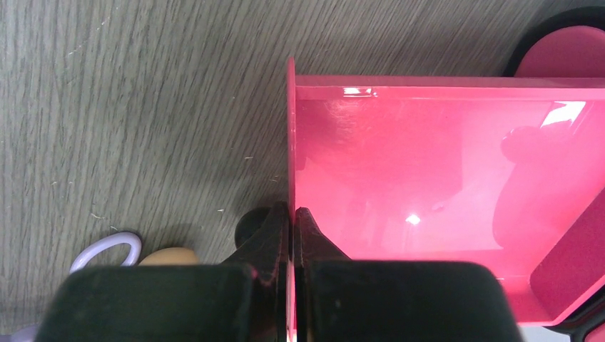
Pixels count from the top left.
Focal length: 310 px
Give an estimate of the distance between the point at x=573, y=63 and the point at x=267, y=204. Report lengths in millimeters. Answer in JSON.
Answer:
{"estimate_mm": 187}
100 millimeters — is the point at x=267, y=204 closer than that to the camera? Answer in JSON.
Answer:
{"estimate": false}
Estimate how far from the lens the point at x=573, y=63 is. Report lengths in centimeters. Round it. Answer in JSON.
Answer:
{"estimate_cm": 17}
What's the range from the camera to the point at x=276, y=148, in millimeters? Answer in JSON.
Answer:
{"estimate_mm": 157}
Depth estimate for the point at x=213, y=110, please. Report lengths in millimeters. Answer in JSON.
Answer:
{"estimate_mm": 129}
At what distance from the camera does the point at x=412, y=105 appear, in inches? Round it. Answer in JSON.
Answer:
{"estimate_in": 6}
